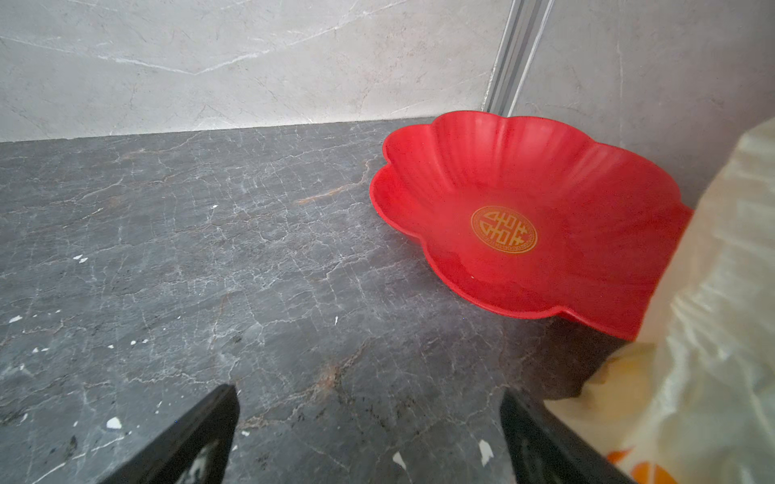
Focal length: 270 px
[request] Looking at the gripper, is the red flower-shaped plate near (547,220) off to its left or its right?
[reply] Hmm, right.
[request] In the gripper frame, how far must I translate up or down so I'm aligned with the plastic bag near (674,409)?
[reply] That's 0.6 centimeters down, gripper frame.
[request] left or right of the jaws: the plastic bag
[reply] Right, judging by the image.
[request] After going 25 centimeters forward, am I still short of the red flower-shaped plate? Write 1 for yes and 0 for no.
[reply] 0
